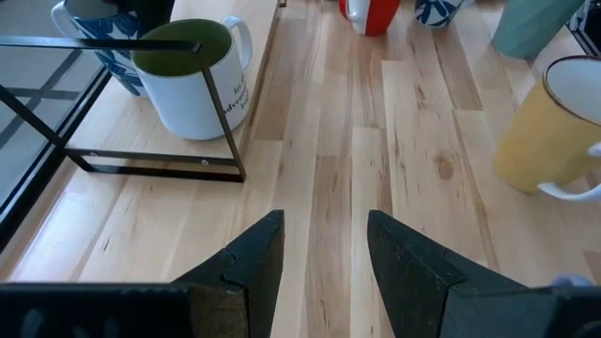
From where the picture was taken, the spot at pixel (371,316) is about 0.271 metres away.
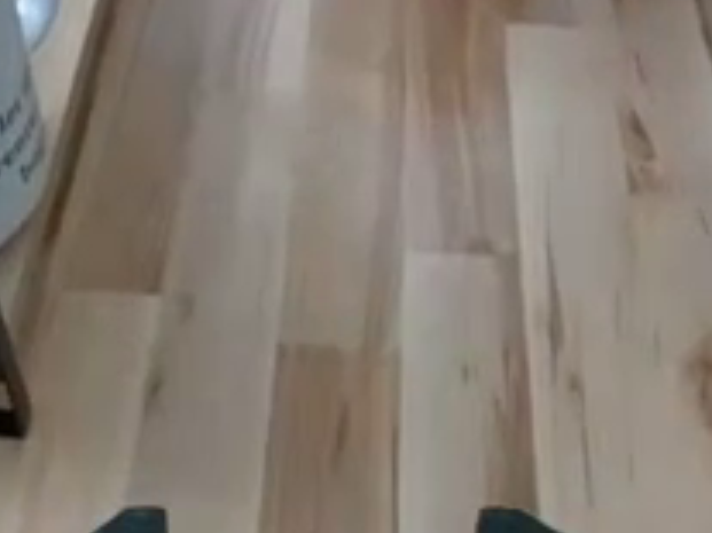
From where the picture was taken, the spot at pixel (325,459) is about 0.364 metres away.
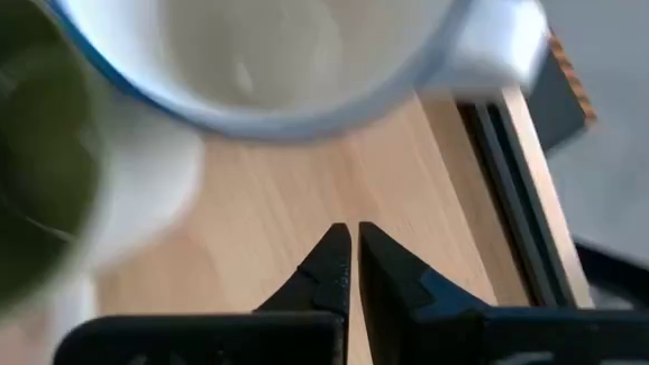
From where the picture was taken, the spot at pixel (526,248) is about 0.229 metres away.
